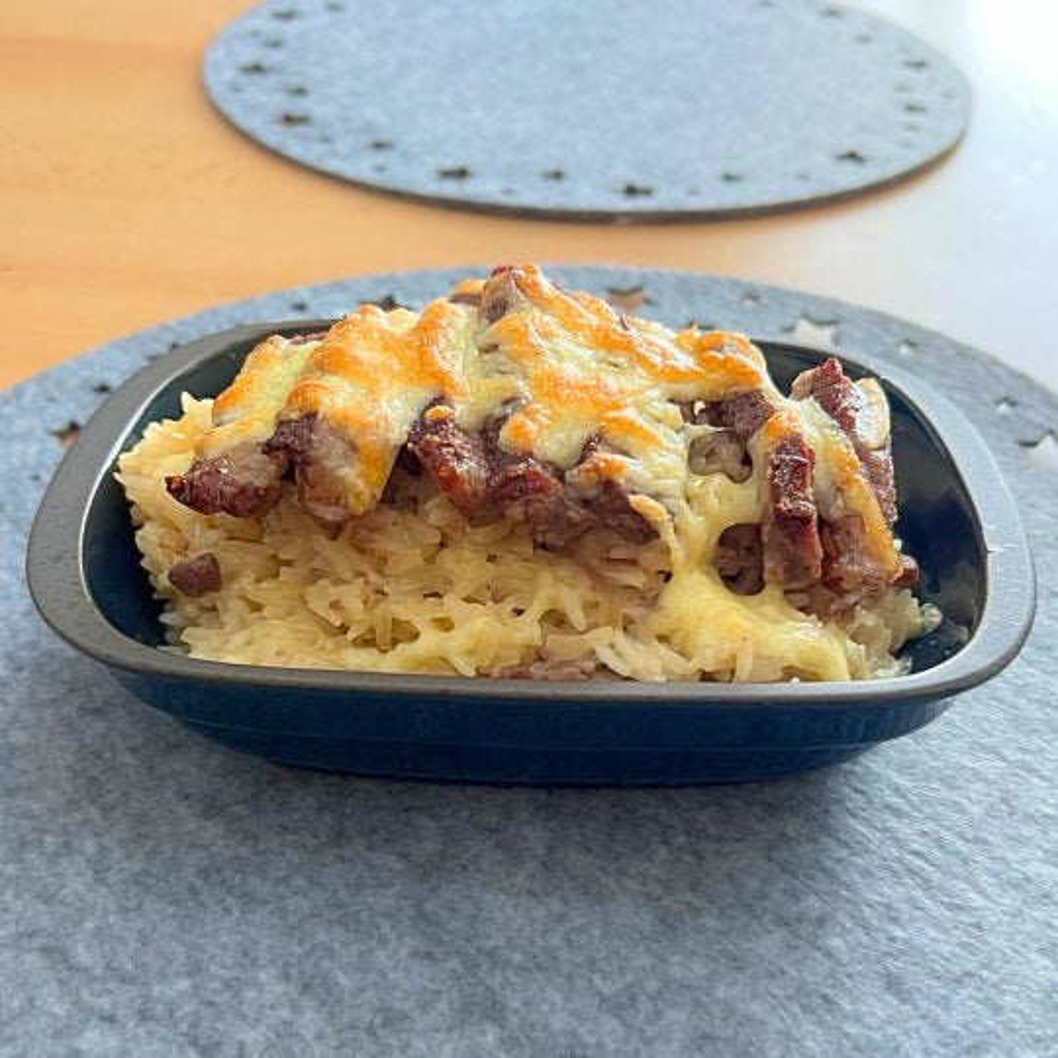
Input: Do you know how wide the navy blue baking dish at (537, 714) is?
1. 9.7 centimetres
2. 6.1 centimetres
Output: 1
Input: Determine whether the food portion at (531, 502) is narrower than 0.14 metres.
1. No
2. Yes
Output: 2
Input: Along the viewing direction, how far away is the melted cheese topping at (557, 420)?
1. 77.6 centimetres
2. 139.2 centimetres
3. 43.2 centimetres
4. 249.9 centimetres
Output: 3
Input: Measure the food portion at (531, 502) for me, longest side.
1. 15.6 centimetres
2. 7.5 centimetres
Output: 1
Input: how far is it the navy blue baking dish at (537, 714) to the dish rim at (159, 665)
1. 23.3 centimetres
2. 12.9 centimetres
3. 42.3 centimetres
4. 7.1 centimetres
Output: 4
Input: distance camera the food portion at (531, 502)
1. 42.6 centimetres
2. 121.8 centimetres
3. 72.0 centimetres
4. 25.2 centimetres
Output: 1
